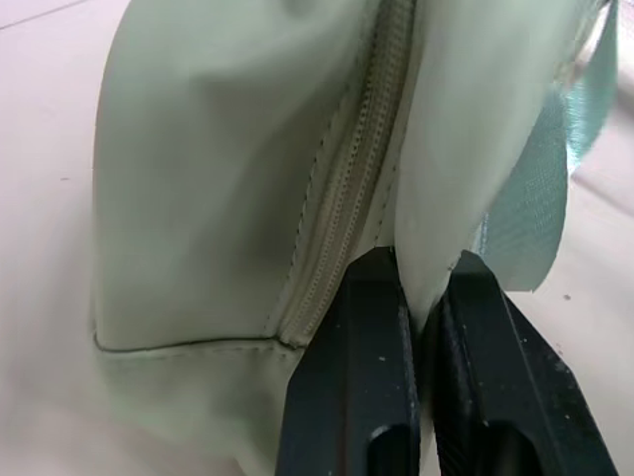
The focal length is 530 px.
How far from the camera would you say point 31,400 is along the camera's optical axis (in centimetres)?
16.6

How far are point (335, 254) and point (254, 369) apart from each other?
3.4cm

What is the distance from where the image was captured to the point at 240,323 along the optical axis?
109 mm

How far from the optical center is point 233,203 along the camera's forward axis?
9.5cm

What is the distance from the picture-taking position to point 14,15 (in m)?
0.282

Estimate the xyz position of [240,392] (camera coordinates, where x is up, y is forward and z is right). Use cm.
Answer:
(-3.4, 11.9, -1.7)

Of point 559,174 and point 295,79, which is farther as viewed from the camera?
point 559,174

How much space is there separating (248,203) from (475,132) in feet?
0.145

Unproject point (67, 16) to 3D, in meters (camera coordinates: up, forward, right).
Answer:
(0.120, 0.293, -0.134)

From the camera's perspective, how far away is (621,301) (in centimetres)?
25.5

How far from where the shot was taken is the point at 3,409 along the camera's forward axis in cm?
16.3

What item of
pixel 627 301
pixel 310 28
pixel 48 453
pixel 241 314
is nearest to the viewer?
pixel 310 28

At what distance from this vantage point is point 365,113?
0.089 metres

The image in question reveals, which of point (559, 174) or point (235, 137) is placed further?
point (559, 174)

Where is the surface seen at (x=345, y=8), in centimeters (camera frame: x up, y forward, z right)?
(3.5, 8.0, 0.4)

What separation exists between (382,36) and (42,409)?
5.86 inches

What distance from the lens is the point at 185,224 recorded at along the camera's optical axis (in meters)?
0.096

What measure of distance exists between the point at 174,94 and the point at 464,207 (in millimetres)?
48

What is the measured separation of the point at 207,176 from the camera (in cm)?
9.1

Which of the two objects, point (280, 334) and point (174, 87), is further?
point (280, 334)

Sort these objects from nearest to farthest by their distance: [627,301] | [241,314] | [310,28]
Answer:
[310,28], [241,314], [627,301]

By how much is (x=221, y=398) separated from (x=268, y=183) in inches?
2.14
